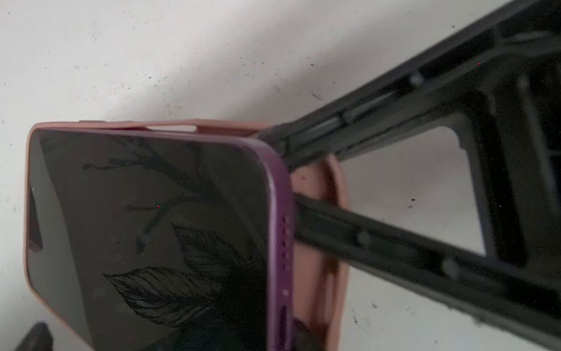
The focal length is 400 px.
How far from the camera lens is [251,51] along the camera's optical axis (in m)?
0.348

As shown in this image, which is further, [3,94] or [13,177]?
[3,94]

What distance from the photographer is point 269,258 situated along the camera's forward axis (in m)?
0.086

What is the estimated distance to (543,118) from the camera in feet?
0.310

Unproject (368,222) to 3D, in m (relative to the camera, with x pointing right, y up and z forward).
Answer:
(0.017, -0.008, 0.096)

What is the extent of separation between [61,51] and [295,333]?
1.266 ft

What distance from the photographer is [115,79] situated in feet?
1.148

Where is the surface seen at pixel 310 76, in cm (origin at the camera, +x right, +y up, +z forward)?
(2.2, 7.4, 33.5)

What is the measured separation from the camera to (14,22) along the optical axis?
39.1 cm

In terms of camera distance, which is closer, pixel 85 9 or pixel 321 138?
pixel 321 138

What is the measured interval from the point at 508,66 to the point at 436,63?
1.2 cm

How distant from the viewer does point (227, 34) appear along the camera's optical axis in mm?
356

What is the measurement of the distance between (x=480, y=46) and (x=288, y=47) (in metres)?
0.264

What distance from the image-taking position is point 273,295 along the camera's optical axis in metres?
0.086

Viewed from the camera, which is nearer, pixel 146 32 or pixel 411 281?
pixel 411 281

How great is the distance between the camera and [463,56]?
96mm
